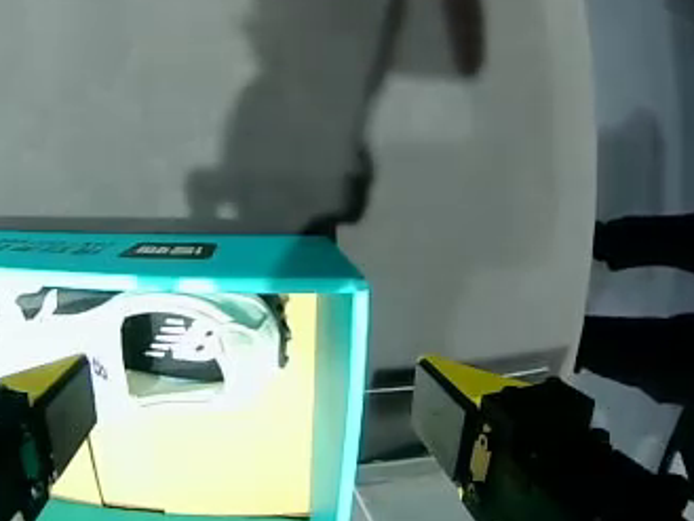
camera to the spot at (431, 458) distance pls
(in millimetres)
The spot at (431, 458) sits 410 mm from the camera.
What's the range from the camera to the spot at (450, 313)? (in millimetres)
The depth of the spot at (450, 313) is 389 mm.
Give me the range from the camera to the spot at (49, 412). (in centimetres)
The spot at (49, 412) lies at roughly 6.9 cm from the camera.
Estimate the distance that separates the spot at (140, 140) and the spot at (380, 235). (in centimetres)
The distance from the spot at (140, 140) to the spot at (380, 235) is 20.6 cm.
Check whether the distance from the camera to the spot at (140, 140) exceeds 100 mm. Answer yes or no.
Yes
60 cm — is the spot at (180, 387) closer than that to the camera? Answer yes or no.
Yes
